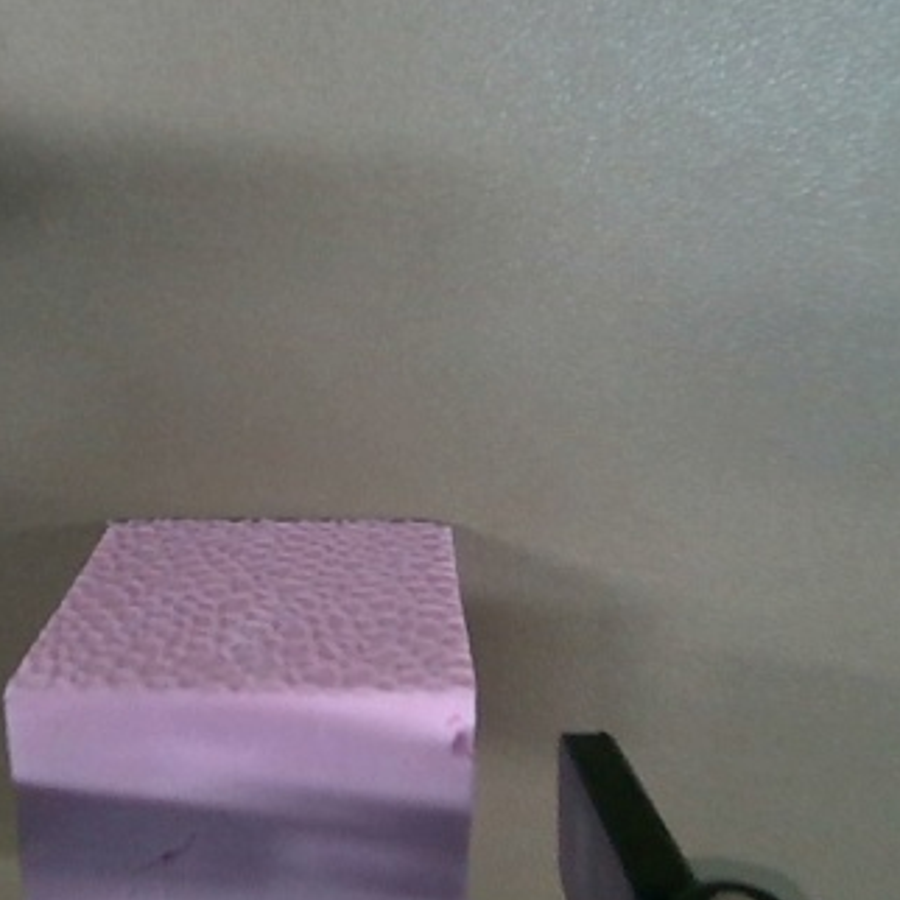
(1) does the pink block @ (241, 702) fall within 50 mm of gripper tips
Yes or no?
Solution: yes
